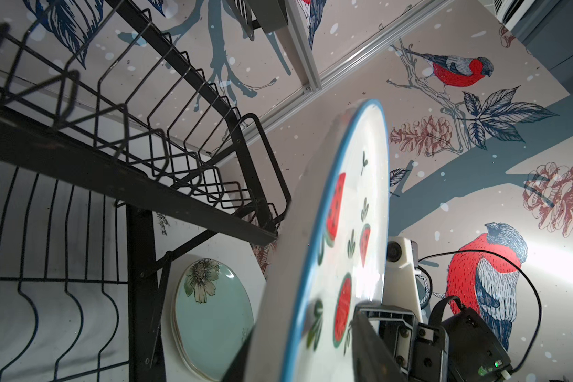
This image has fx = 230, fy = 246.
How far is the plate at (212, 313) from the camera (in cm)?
42.3
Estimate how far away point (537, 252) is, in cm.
58.0
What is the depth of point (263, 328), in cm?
6.1
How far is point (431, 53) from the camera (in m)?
0.69
